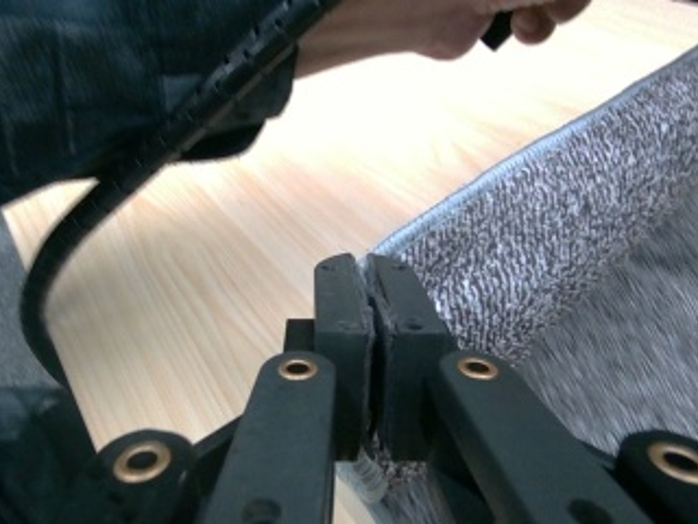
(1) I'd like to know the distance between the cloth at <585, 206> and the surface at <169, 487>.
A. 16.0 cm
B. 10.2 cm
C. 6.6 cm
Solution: A.
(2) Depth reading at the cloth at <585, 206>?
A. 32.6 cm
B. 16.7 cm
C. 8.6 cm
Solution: B.
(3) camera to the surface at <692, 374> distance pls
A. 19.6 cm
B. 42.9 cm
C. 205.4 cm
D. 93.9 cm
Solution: A.
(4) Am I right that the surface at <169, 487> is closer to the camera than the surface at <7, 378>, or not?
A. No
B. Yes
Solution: B.
